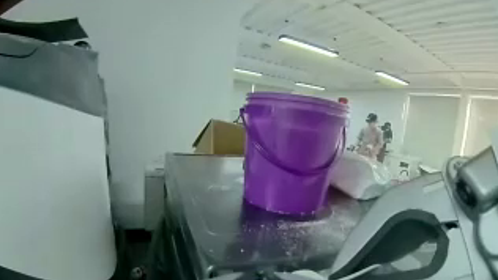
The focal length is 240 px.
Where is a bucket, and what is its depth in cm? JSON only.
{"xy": [295, 136], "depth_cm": 30.4}
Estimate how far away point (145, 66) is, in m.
1.377
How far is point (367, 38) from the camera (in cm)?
341.8
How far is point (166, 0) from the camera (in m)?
1.309
